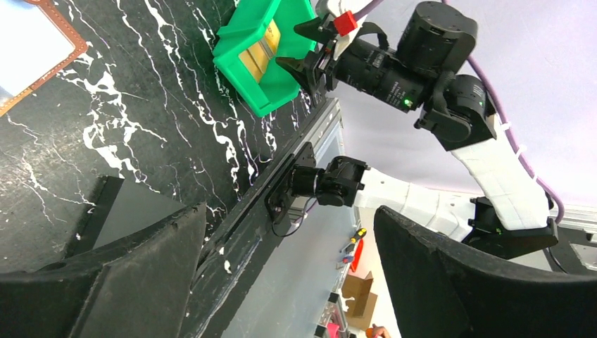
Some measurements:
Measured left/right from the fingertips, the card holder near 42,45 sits 7.5in left.
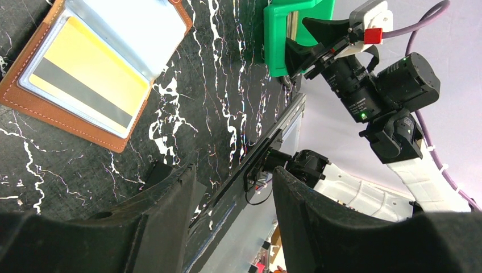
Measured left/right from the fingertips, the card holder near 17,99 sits 5.5in left.
